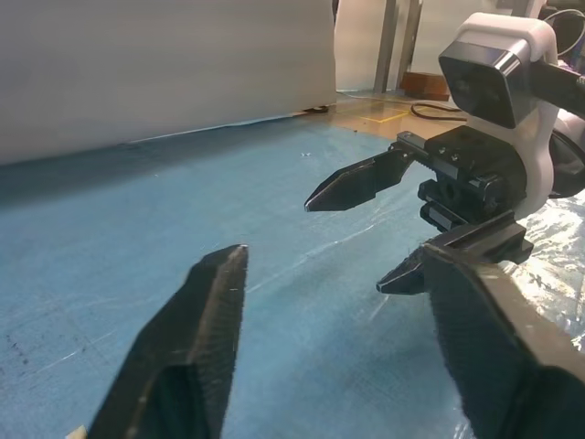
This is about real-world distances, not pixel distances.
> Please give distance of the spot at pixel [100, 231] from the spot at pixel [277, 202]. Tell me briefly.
Looks like 6.7 inches.
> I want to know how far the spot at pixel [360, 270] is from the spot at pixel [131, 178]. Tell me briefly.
Just about 12.0 inches.
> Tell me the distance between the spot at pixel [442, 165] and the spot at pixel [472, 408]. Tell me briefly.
My estimate is 5.9 inches.
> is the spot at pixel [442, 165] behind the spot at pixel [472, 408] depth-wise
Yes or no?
yes
